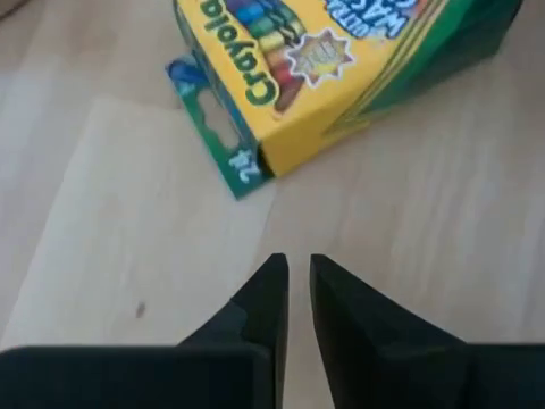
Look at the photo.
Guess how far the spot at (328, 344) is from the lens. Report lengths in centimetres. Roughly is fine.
9
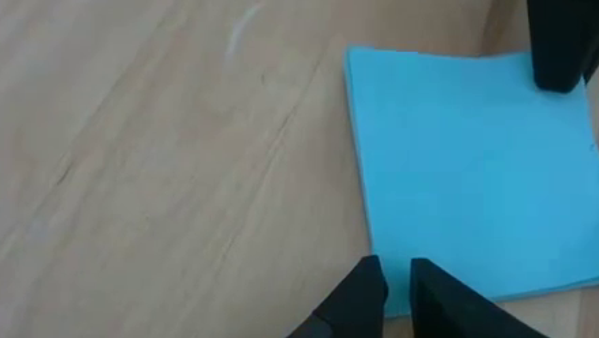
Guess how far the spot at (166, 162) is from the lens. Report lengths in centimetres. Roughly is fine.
11
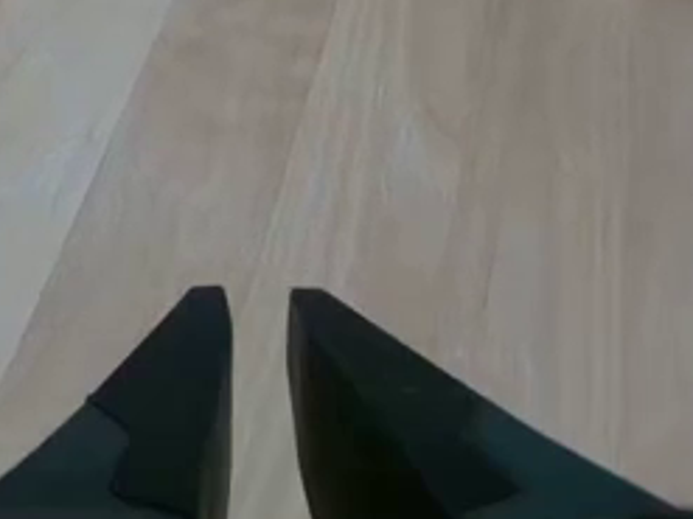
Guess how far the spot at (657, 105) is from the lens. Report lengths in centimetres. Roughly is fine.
29
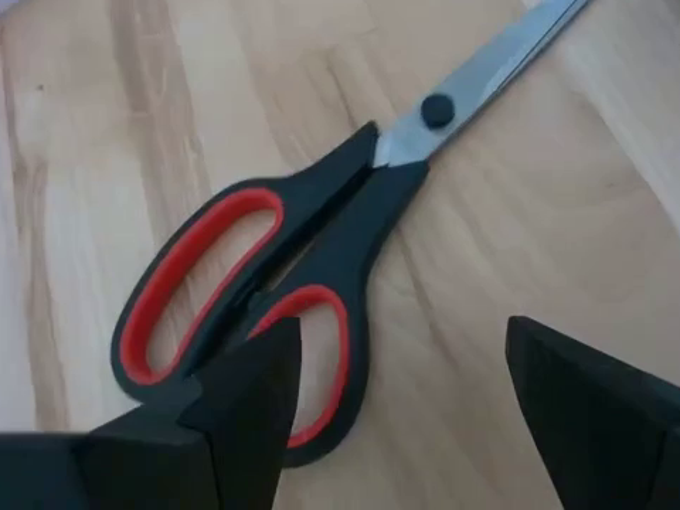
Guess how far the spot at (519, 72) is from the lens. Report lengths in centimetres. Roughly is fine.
14
